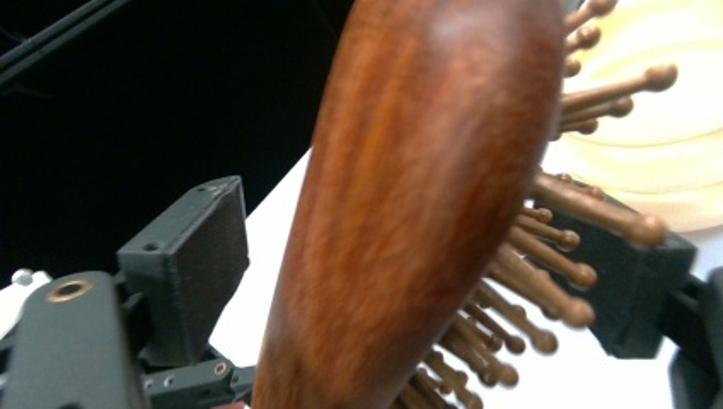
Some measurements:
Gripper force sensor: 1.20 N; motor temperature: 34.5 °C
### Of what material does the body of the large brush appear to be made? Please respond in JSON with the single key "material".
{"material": "wood"}

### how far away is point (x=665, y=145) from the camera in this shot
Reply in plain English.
Around 166 mm.

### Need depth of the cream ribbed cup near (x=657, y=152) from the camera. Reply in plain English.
Maybe 170 mm.

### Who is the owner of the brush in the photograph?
The photograph cannot show this.

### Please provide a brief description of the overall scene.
A large, glossy reddish-brown brush with ball-tipped bristles fills the centre of the view, with dark gripper jaws visible on either side. Behind it are a white surface, a cream object with a ridged appearance at the upper right, and a black area at the upper left.

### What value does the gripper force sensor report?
1.20 N

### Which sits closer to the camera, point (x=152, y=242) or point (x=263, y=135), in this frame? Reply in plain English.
The nearer one is point (x=152, y=242).

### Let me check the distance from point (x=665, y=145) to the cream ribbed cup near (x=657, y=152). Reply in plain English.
Close to 4 mm.

